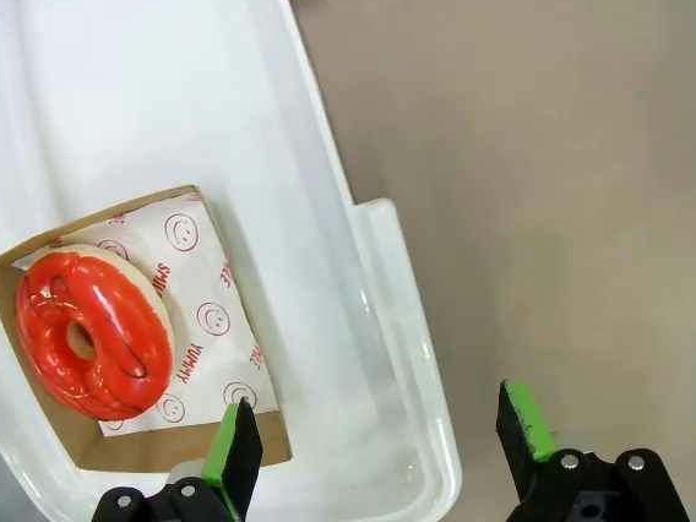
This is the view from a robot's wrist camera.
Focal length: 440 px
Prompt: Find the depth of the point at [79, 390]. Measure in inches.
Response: 7.3 in

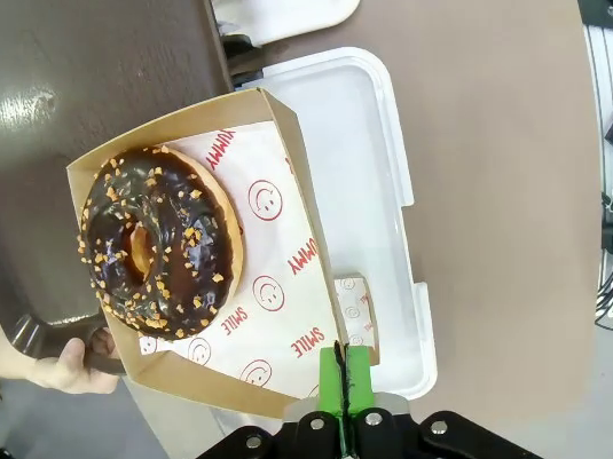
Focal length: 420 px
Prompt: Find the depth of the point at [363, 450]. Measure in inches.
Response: 3.5 in

